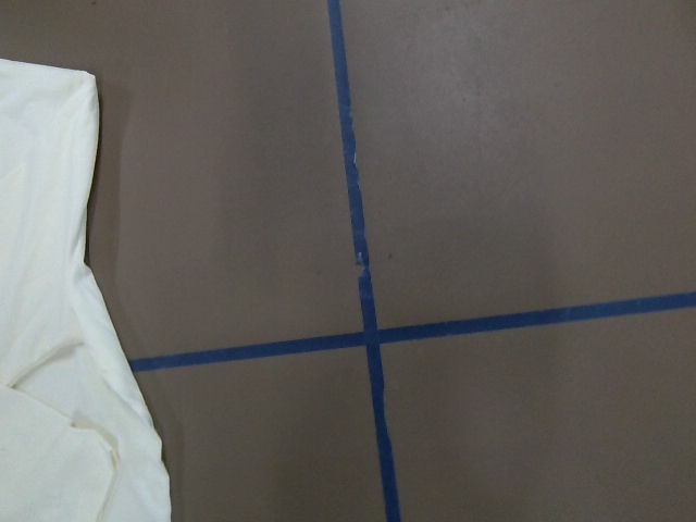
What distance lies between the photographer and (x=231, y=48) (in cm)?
41.6

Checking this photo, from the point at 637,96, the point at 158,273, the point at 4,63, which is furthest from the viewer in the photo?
the point at 4,63

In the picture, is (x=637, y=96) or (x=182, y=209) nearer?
(x=637, y=96)

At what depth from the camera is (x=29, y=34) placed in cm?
45.7

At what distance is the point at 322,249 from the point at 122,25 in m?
0.274

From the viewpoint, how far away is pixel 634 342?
1.089ft

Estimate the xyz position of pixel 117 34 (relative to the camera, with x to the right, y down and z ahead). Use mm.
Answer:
(-202, -197, 439)

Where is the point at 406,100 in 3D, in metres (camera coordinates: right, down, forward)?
(0.043, -0.121, 0.382)

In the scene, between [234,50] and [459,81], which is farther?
[234,50]

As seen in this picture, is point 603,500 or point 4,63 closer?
point 603,500

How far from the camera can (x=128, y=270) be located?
404 mm

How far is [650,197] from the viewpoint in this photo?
342mm

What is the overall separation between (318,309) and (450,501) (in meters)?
0.159

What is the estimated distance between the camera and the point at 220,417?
37.2 cm

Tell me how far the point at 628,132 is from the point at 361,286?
21.6cm

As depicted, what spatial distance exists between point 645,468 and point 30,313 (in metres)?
0.467

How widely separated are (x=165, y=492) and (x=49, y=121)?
326 millimetres

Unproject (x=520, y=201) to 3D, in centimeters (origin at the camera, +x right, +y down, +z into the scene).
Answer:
(12.1, -4.1, 35.6)

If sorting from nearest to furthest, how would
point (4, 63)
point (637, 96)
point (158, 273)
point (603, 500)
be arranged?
point (603, 500) → point (637, 96) → point (158, 273) → point (4, 63)

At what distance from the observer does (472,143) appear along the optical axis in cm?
36.8

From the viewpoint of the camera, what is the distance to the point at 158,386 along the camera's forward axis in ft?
1.261

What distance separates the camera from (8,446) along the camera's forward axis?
396mm

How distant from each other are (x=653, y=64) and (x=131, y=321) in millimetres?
431
